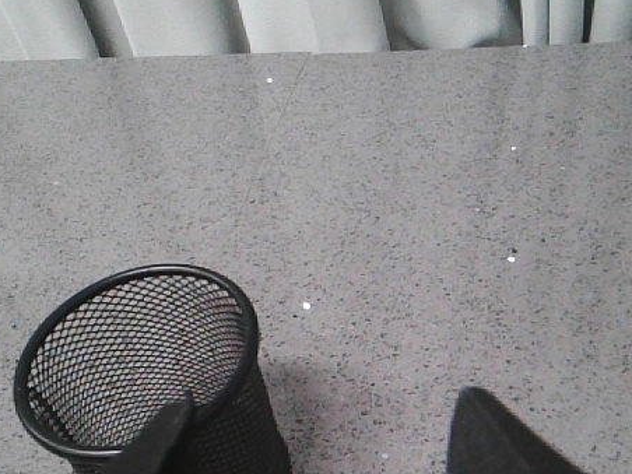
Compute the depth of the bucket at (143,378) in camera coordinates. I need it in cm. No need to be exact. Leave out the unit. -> 31
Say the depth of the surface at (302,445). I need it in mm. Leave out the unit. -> 321
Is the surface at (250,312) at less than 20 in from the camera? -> yes
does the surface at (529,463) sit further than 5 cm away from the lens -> yes
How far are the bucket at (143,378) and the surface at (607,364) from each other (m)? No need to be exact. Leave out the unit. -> 0.22
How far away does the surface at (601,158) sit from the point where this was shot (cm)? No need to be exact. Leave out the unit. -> 45
